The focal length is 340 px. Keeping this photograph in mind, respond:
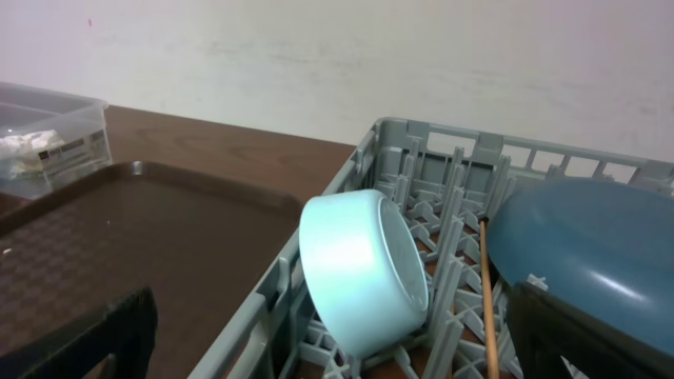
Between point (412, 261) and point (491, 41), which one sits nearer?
point (412, 261)

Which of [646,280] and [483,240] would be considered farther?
[483,240]

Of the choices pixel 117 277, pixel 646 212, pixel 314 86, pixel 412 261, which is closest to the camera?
pixel 412 261

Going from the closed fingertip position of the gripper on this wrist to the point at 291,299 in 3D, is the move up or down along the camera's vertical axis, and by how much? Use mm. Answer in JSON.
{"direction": "down", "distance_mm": 41}

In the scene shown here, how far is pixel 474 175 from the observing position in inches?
18.10

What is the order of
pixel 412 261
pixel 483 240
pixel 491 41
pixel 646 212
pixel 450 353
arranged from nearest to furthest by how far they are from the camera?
pixel 450 353
pixel 412 261
pixel 646 212
pixel 483 240
pixel 491 41

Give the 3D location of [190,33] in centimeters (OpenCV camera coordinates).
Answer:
(-26.3, -28.3, 62.0)

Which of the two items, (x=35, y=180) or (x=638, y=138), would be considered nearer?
(x=35, y=180)

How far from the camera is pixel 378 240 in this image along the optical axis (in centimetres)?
20.8

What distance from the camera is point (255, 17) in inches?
22.65

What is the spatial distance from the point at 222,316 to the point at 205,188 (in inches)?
8.74

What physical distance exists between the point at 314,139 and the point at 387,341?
0.48 metres

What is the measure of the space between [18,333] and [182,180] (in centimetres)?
24.7

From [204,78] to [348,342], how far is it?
598 millimetres

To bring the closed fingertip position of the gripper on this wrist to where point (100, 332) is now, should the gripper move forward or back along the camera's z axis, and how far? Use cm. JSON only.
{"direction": "back", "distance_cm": 2.6}

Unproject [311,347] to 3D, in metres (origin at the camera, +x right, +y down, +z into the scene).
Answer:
(-0.017, 0.120, 0.255)

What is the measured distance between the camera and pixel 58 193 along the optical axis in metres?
0.42

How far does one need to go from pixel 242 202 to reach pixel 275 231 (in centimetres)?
7.5

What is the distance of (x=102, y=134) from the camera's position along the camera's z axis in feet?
1.53

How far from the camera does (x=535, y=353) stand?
0.258ft

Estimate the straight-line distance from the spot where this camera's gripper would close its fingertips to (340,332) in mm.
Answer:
117

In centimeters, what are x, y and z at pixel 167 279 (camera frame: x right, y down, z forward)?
(-15.6, 8.6, 31.9)

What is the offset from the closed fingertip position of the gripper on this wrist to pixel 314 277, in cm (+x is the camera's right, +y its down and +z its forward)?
(-1.1, 1.8, 10.6)

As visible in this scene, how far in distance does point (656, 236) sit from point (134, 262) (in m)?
0.45

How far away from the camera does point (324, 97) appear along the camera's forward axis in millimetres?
605

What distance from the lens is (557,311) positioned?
0.07 metres

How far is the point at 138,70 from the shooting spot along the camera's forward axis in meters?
0.69
